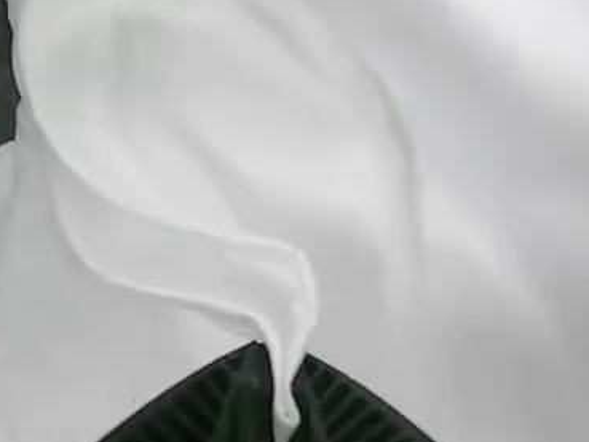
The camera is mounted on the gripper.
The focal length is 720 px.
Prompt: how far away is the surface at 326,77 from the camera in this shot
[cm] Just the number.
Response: 13.8

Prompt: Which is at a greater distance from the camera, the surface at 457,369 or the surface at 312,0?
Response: surface at 457,369

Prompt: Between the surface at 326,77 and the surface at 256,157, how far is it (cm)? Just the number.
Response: 2.1

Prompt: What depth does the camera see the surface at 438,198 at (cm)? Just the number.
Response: 14.8

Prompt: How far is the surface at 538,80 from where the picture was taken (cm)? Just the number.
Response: 13.8

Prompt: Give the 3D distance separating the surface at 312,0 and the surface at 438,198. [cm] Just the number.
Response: 4.7

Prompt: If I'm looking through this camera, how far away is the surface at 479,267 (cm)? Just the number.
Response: 15.4

